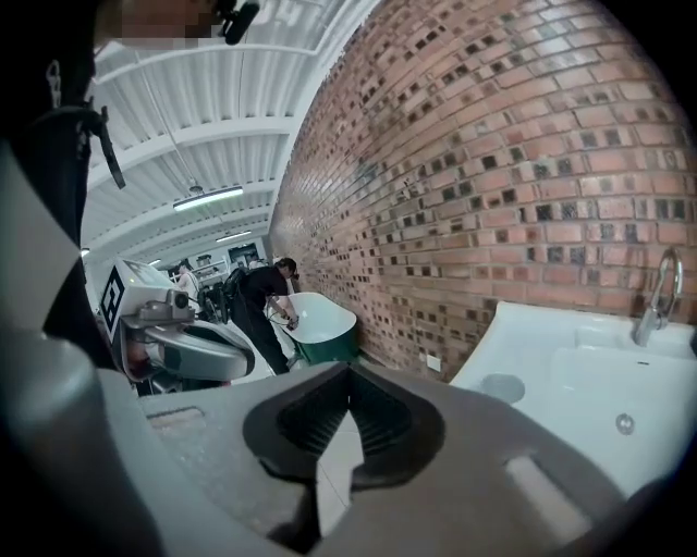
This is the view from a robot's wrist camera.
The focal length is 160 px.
spatial distance pixel (x=369, y=230) to pixel (x=328, y=254) (metres) = 0.73
camera range to pixel (x=383, y=305) (metres) = 1.10
Euclidean pixel (x=266, y=137)–pixel (x=215, y=227) (metres) = 3.91
distance camera to pixel (x=266, y=137) (metres) = 1.79
pixel (x=293, y=208) observed depth (metres) = 2.23
which farther pixel (x=401, y=217) vs pixel (x=369, y=230) = pixel (x=369, y=230)
